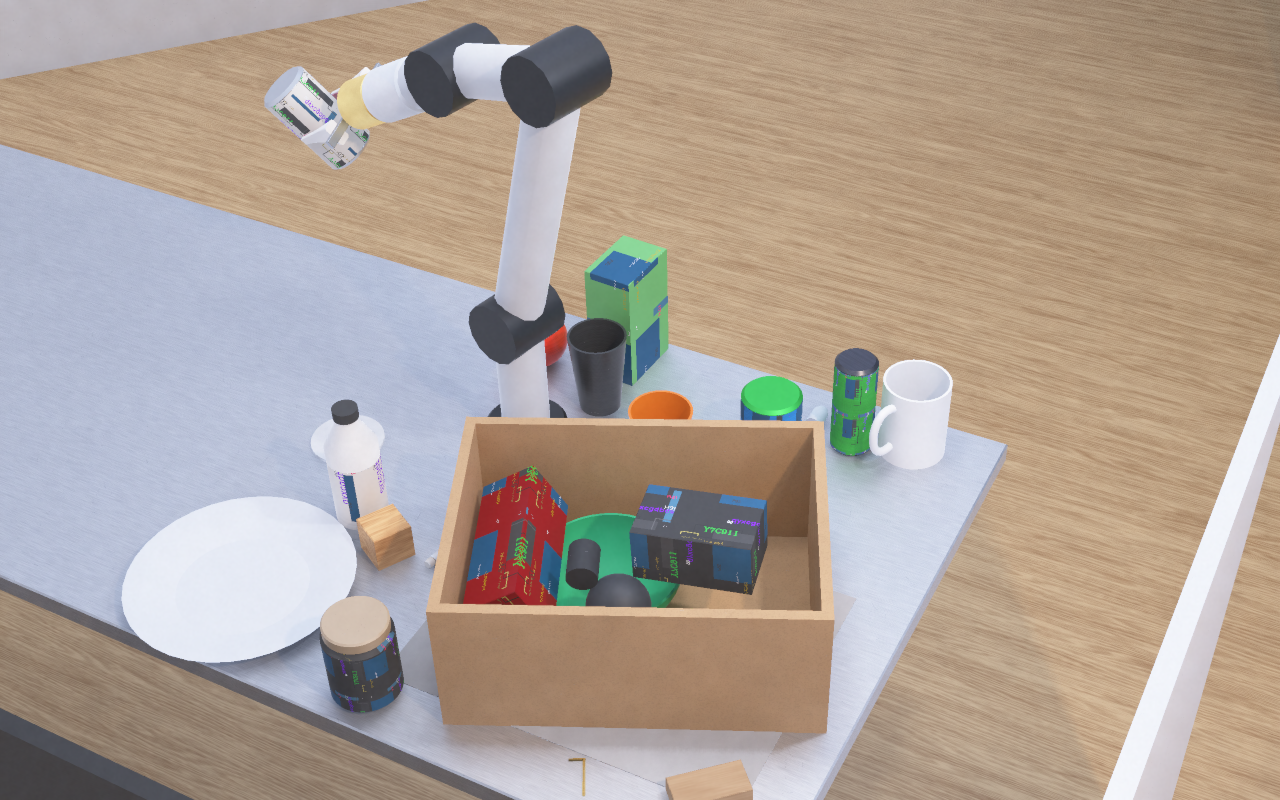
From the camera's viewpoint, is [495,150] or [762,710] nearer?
[762,710]

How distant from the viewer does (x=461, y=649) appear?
1655mm

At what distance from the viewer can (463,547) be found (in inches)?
69.85

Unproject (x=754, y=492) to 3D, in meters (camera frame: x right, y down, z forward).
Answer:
(0.131, 0.106, 1.890)

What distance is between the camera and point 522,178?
176.6 cm

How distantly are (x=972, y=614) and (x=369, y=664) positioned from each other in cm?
146.2

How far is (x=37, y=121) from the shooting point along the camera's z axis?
4.31 metres

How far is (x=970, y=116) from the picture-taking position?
13.801 feet

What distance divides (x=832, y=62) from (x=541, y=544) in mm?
2944

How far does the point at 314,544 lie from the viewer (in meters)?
1.93

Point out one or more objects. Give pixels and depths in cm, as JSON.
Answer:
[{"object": "block", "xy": [386, 537], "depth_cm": 188.6}, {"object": "box", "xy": [699, 539], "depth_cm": 168.4}]

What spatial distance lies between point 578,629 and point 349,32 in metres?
3.37

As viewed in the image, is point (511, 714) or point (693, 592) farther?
point (693, 592)

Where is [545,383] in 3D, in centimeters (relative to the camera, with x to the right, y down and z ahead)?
(-11.5, -2.0, 201.1)

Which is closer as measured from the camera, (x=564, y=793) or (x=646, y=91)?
(x=564, y=793)

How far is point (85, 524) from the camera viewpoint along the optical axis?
1983mm

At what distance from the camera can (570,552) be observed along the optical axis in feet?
5.67

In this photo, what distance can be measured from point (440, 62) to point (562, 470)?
473 millimetres
